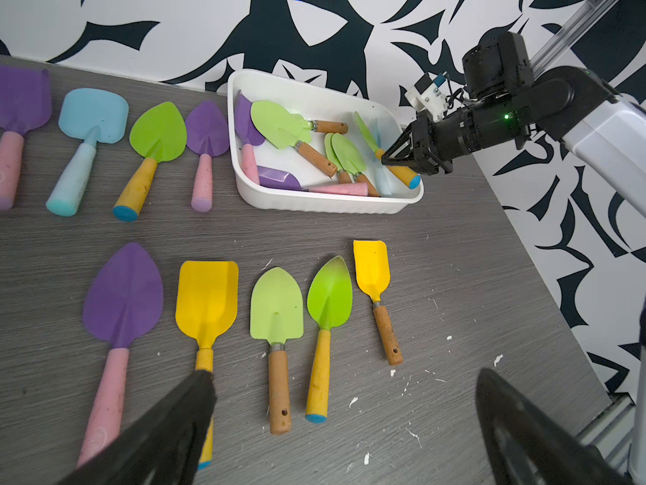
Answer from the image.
(1) Estimate the real-world distance between the spot at pixel (419, 195) and the spot at pixel (263, 345). (in meters) Round it.
Solution: 0.36 metres
(2) From where this photo was taken, how far away is the spot at pixel (464, 467)? (in meters) Round it.
Solution: 0.38 metres
(3) The spot at pixel (464, 467) to the spot at pixel (44, 317), how far? (in meters) Round it.
Solution: 0.54 metres
(4) How far is the spot at pixel (419, 195) from me, looking through this camera? (in meters) Round it.
Solution: 0.50 metres
(5) how far away is the spot at pixel (422, 420) from the spot at pixel (295, 400)
(in meters) Round it.
Solution: 0.19 metres
(6) What's the depth of the spot at pixel (263, 345) in this frame? (in meters) Round it.
Solution: 0.36 metres
(7) In terms of depth, which comes first from the camera: the spot at pixel (238, 120) or the spot at pixel (44, 317)?
Solution: the spot at pixel (44, 317)
(8) I want to know how far the spot at pixel (295, 400) is from the camera. (in meters) Round it.
Solution: 0.34 metres
